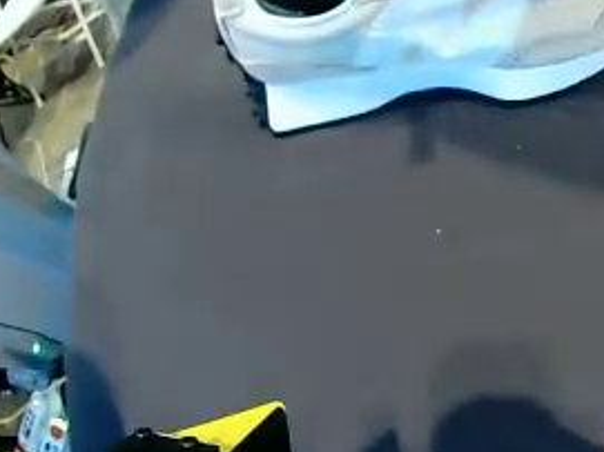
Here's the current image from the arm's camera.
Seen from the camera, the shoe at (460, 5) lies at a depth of 8.3 inches.
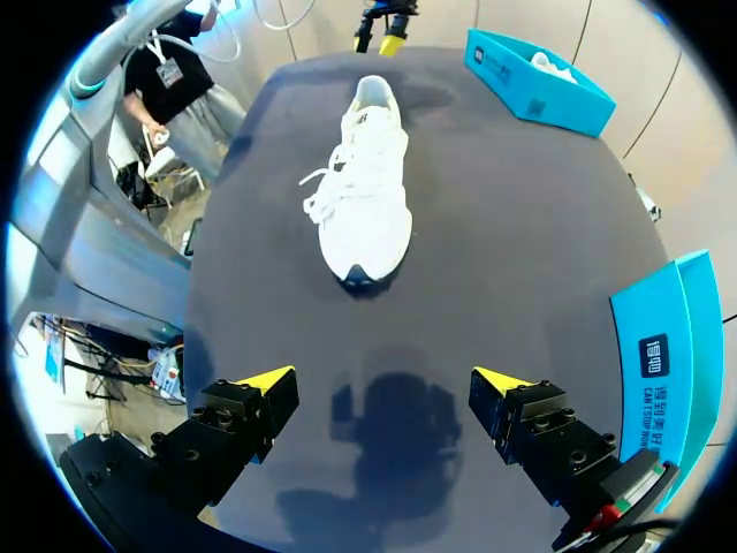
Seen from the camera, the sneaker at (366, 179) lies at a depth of 9.3 inches.
